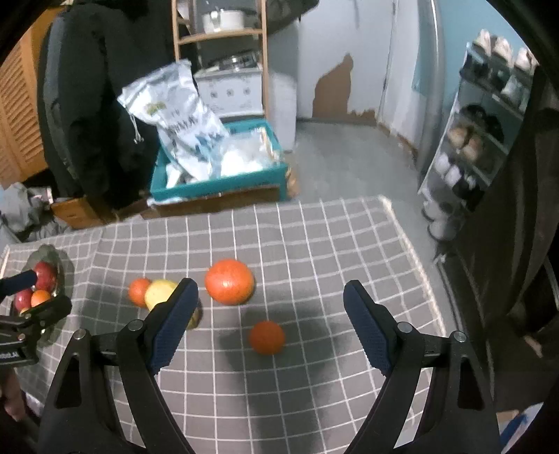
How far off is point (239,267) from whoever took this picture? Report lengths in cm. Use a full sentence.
The depth of point (239,267) is 28.1 cm.

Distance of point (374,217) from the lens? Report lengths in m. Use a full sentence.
The range from the camera to point (374,217) is 0.357 m.

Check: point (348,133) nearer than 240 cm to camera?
Yes.

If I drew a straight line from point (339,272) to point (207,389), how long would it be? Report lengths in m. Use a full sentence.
A straight line from point (339,272) to point (207,389) would be 0.258 m long.

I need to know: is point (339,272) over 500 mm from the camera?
No.

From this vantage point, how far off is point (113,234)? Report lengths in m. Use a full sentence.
Along the camera's viewing axis, point (113,234) is 0.347 m out.

